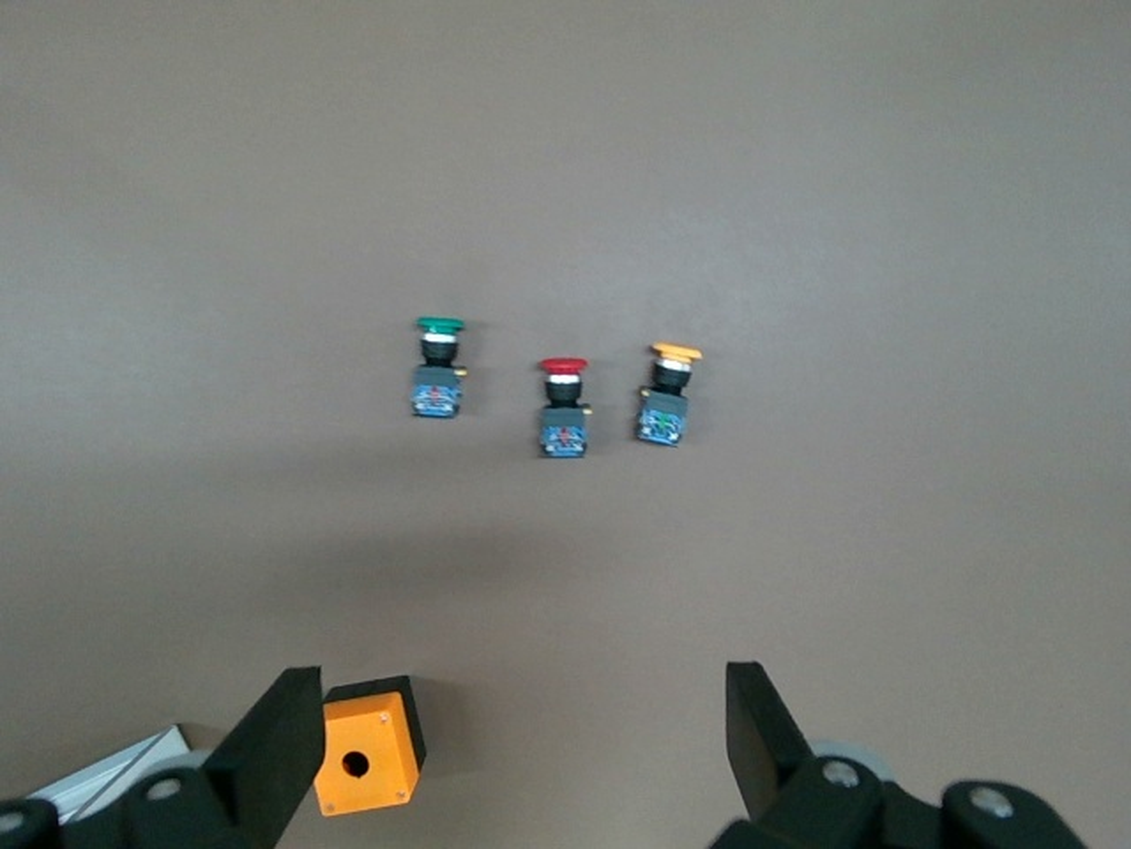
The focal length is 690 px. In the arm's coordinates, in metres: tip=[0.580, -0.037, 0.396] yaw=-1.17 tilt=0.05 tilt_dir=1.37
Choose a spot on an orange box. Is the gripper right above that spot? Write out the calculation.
Orange box: pixel (368, 745)
Spot straight below the gripper: (572, 460)
Gap right in the image ≈ -0.160 m
Gap up in the image ≈ -0.219 m
Image right, in the arm's axes = (cos(yaw), sin(yaw)) = (cos(-1.17), sin(-1.17)) = (0.390, -0.921)
Image up, in the arm's axes = (-sin(yaw), cos(yaw)) = (0.921, 0.390)
Move = gap right × image right + gap up × image up = -0.160 × (0.390, -0.921) + (-0.219) × (0.921, 0.390) = (-0.264, 0.062) m
Goal = tip + move = (0.580, -0.037) + (-0.264, 0.062) = (0.316, 0.025) m
Length of the move = √((-0.264)² + 0.062²) = 0.271 m
Lined up (within 0.02 m)? 0.271 ≥ 0.02, so no
